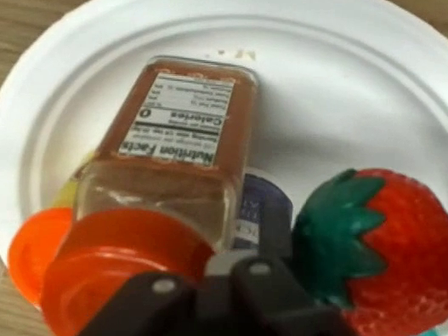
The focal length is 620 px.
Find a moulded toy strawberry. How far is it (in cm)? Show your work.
Position in the image: (384, 258)
Edges: (317, 188), (447, 318)
Span in the image = sqrt((447 - 317)^2 + (318 - 188)^2) = 184 px
Real span: about 4.5 cm
Distance from the camera = focal length * real span / span in the image = 620 * 4.5 / 184 = 15.2 cm
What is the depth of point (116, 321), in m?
0.11
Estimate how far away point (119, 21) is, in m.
0.21
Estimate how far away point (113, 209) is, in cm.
15.6
